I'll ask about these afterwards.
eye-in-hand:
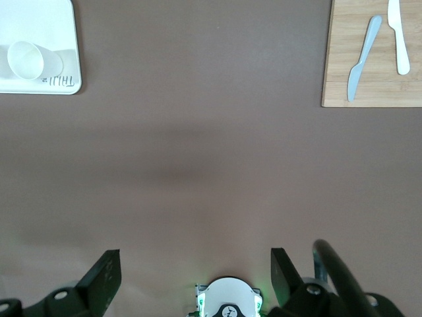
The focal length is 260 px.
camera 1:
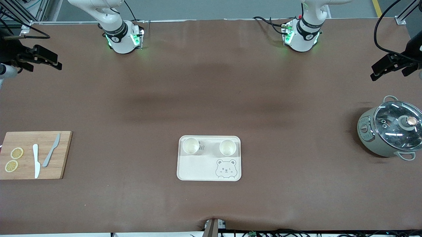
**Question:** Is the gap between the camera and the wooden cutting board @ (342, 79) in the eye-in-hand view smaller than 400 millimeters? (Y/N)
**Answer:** N.

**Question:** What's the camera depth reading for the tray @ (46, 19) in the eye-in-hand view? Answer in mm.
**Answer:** Approximately 572 millimeters.

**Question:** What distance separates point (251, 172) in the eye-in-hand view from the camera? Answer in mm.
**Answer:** Approximately 643 millimeters.

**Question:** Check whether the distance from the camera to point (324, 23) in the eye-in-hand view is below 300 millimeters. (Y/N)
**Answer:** N.

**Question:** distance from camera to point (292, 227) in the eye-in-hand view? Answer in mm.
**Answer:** Approximately 676 millimeters.

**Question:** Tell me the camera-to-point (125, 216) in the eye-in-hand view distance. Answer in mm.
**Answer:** Approximately 701 millimeters.

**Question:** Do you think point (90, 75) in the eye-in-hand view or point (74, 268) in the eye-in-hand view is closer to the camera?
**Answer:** Point (90, 75) in the eye-in-hand view.

